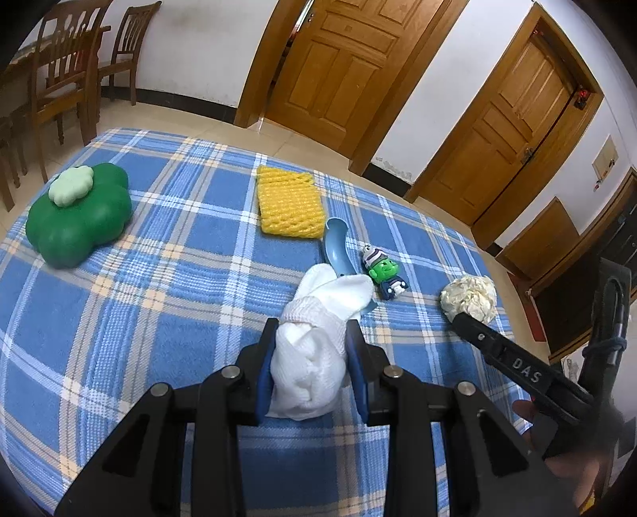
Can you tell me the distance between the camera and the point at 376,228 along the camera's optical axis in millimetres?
243

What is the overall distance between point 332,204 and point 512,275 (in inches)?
101.23

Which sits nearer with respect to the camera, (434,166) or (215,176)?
(215,176)

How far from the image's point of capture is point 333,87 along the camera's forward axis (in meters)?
1.404

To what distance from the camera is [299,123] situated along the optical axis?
1655mm

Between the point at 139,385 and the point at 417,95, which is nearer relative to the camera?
the point at 139,385

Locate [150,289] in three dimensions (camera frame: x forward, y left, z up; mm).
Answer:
(118, 96, -15)

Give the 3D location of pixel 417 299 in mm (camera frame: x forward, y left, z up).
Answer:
(201, -89, -32)

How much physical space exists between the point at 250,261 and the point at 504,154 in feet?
7.236

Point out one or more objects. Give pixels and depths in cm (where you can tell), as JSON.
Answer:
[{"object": "white foam net wad", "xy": [469, 298]}, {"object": "yellow foam net", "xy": [289, 207]}, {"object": "green clover-shaped box", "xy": [78, 217]}, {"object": "blue plastic scoop", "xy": [339, 251], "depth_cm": 18.2}, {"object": "blue plaid tablecloth", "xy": [159, 310], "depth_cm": 11.4}]

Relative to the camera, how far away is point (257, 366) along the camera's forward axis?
0.078 meters

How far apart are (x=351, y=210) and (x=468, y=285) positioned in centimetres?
13.7

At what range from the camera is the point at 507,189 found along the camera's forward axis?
1601 millimetres

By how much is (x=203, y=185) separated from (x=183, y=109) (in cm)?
183.4

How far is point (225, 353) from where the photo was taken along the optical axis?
117 mm

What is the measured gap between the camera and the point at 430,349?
0.561ft

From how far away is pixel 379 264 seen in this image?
18.6 cm

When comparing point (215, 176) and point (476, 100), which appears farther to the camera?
point (476, 100)
